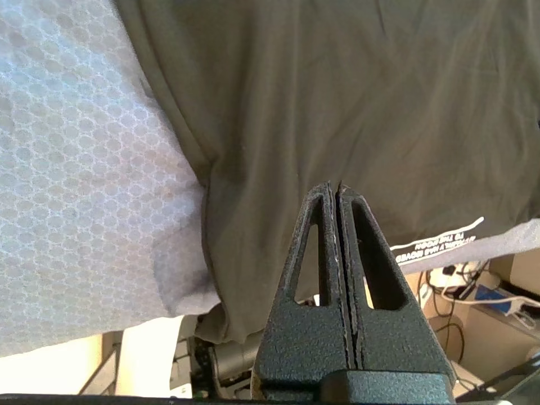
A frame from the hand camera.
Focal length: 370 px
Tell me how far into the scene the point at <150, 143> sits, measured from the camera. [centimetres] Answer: 21.0 centimetres.
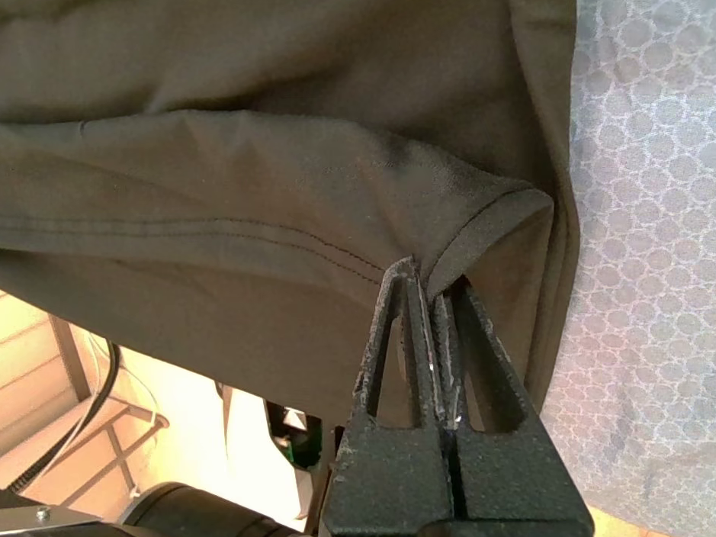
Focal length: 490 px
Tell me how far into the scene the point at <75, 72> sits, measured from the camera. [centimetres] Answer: 20.3 centimetres.
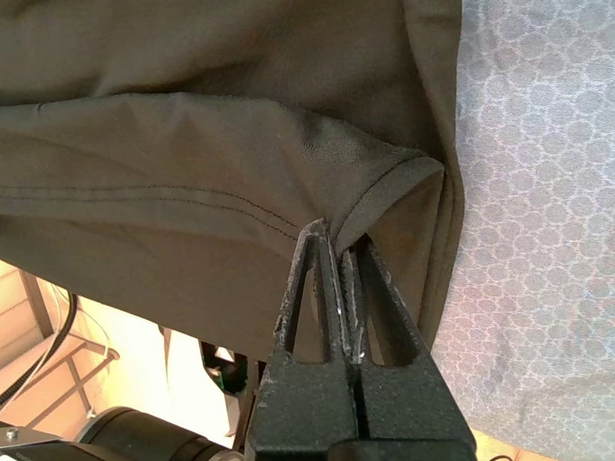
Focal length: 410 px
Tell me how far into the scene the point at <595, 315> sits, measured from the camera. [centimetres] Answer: 14.2 centimetres.
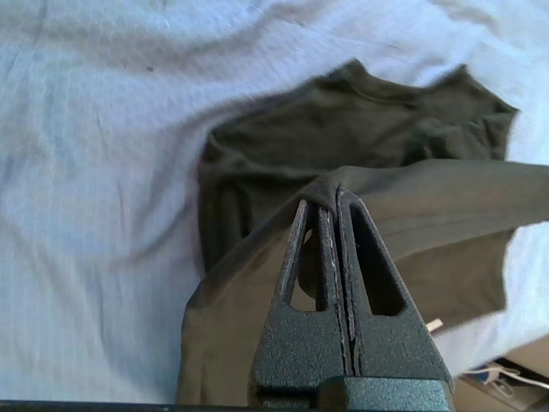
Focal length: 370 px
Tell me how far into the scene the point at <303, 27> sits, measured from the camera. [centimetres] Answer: 31.6 centimetres.
